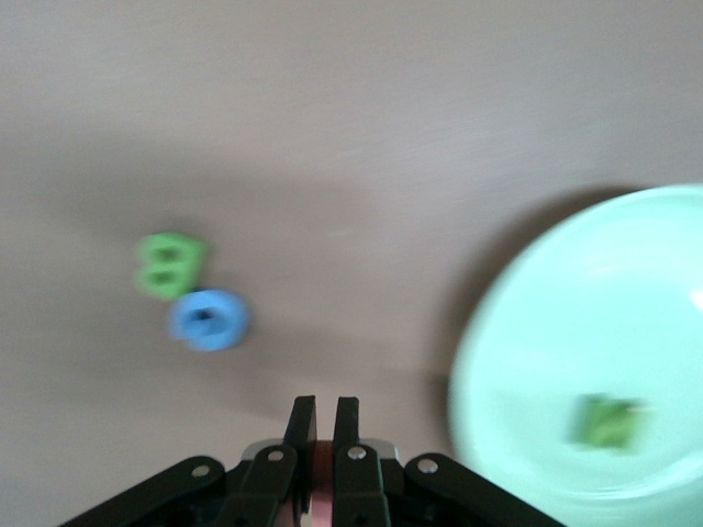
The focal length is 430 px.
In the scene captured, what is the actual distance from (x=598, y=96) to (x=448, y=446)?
19.9cm

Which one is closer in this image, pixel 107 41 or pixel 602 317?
pixel 107 41

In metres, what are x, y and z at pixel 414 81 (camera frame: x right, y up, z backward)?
(0.029, 0.087, -0.201)

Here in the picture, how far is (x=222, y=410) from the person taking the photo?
9.01 inches

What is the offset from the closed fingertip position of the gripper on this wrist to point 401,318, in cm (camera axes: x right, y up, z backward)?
(3.6, 3.2, -5.9)

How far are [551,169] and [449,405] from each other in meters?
0.135

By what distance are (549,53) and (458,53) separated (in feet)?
0.145

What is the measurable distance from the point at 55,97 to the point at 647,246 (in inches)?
11.74

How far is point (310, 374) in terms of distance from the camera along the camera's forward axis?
0.227 meters

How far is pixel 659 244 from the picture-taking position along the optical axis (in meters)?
0.216

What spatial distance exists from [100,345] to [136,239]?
0.197ft

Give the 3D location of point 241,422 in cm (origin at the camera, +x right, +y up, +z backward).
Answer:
(-6.1, -8.6, -23.1)

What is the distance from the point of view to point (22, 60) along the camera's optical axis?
0.192m

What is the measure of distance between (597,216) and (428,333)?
0.319ft

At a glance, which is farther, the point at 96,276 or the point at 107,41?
the point at 96,276

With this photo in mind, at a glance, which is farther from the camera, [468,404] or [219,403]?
[219,403]

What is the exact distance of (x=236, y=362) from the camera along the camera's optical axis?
8.82 inches

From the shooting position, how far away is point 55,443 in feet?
0.751

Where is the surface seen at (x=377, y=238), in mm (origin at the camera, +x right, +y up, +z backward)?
(12, 13, -214)

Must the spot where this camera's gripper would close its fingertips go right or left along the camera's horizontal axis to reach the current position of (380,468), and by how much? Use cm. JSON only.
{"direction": "right", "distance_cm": 1.8}

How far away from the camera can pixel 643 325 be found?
22.6cm

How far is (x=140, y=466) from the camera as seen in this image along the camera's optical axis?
234 mm

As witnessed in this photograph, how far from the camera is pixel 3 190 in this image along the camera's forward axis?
7.97 inches

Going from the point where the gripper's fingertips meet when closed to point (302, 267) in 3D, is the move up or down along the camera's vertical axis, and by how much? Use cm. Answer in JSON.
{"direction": "up", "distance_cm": 5.9}

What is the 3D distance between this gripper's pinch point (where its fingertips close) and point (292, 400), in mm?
70
